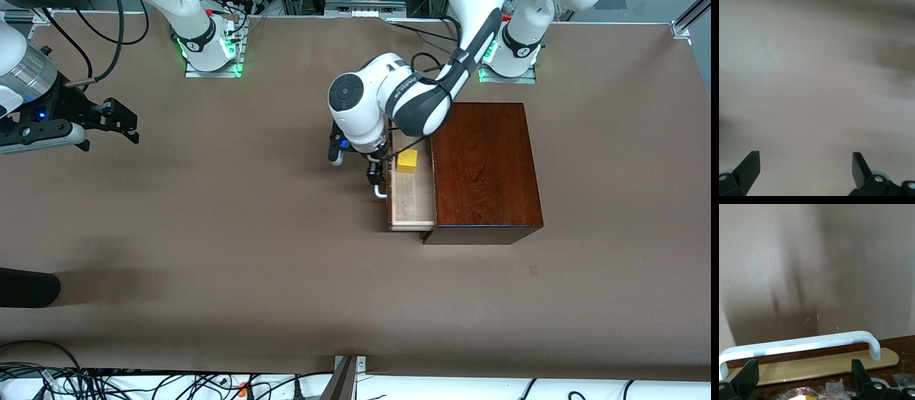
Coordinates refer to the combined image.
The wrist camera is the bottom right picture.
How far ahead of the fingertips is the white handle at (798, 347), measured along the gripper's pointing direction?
Approximately 1.3 centimetres
